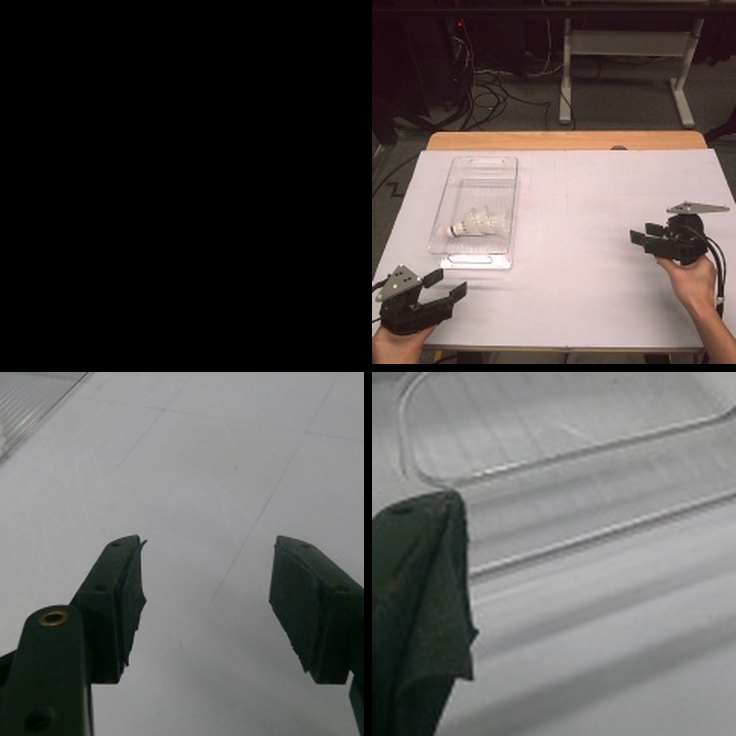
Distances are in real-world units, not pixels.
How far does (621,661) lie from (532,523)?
0.155ft

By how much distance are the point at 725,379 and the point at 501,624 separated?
0.336 feet

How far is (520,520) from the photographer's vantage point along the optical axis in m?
0.186

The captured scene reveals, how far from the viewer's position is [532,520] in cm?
18.6

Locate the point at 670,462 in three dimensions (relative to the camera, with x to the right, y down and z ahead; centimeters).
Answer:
(3.7, -2.9, 20.8)

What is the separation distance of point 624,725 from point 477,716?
0.111 ft

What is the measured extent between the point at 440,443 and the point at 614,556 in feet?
0.198

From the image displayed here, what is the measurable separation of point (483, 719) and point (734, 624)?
70 mm

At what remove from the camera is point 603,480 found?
7.82 inches

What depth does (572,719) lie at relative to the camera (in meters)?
0.153

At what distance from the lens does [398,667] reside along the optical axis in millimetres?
82

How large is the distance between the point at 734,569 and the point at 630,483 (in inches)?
1.59

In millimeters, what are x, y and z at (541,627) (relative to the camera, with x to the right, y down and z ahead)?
(-3, 18, 167)

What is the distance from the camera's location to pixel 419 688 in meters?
0.088

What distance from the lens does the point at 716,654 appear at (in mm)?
167

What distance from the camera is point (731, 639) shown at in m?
0.171

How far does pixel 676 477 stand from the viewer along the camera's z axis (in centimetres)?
20.3

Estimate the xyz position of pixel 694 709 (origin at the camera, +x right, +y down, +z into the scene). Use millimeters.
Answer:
(34, 38, 157)
